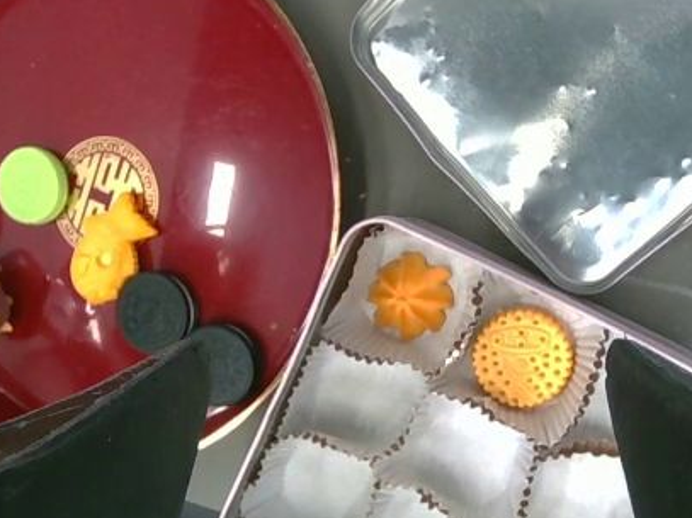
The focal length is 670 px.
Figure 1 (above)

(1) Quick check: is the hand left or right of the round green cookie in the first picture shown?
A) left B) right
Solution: B)
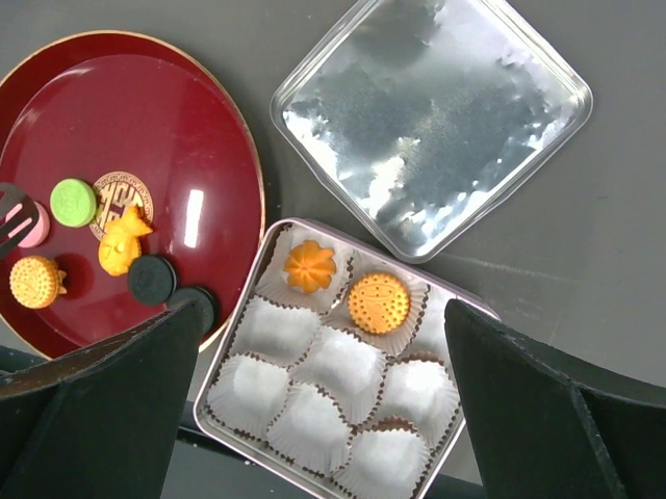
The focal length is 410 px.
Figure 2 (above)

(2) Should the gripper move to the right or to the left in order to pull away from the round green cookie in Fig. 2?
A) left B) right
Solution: B)
